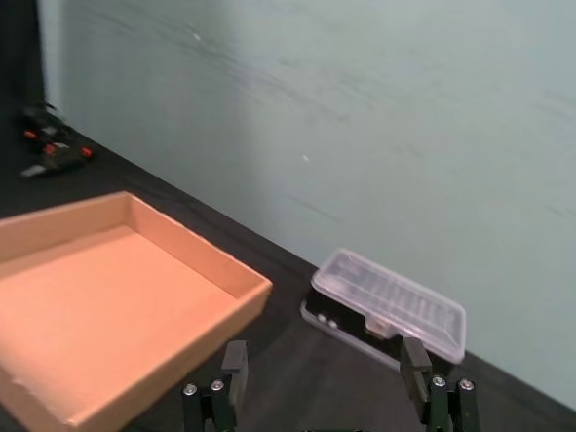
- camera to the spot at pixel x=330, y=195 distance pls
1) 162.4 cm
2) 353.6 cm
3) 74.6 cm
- 3
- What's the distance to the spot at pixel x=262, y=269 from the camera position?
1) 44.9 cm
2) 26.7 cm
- 1
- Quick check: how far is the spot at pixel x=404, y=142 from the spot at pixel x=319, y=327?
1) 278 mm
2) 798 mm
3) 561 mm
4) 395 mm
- 4
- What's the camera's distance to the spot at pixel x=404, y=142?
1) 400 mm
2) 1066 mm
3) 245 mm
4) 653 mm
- 4
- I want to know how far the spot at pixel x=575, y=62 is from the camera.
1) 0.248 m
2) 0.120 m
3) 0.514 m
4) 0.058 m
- 3
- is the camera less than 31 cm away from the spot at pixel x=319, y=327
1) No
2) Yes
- 1
